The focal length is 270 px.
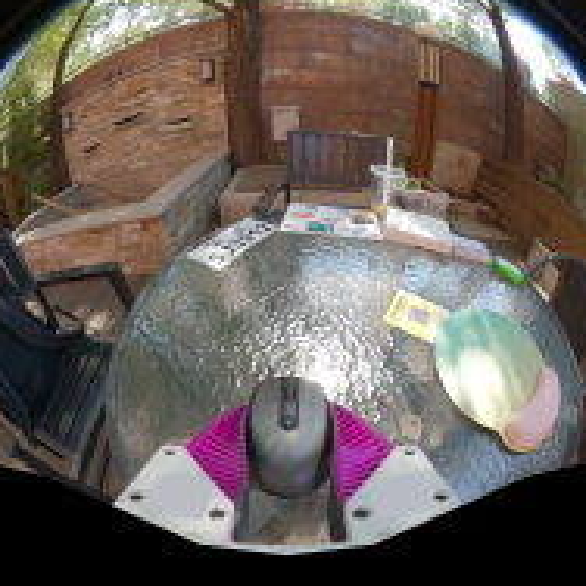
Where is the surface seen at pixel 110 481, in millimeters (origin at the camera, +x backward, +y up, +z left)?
(-442, -479, 471)

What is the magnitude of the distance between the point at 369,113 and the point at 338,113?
389 millimetres

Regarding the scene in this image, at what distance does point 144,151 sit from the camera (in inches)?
106.94

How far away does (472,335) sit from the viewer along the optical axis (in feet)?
1.065

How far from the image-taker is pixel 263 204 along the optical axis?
862mm

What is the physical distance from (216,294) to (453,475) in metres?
0.380

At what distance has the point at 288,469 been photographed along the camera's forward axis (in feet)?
0.334

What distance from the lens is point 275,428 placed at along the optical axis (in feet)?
0.367

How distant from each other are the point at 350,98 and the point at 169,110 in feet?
7.049

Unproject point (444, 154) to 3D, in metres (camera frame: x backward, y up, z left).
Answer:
(-2.777, 1.821, -1.953)

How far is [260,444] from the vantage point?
107mm

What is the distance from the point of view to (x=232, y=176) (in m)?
2.950

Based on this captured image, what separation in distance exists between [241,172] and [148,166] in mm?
1350

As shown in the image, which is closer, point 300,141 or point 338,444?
point 338,444

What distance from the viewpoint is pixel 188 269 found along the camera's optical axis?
17.16 inches

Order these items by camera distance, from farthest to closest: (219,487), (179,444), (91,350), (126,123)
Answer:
(126,123) → (91,350) → (179,444) → (219,487)

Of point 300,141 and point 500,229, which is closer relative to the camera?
point 300,141

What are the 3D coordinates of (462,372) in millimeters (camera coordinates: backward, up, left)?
(-277, -94, -210)

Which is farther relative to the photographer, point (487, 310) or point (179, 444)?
point (487, 310)

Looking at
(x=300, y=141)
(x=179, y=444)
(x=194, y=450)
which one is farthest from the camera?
(x=300, y=141)

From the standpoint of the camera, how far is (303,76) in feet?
8.023

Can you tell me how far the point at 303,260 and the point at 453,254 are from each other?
1.066 feet

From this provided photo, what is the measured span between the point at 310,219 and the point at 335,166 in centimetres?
73.9
